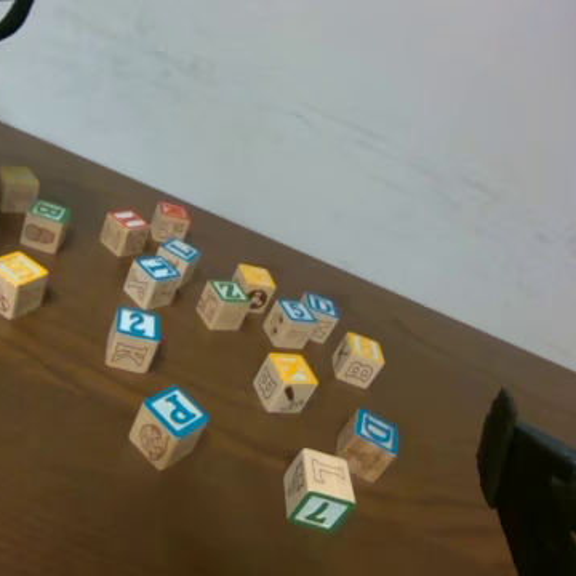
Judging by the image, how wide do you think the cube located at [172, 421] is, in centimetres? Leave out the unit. 4
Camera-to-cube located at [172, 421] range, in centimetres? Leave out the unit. 29
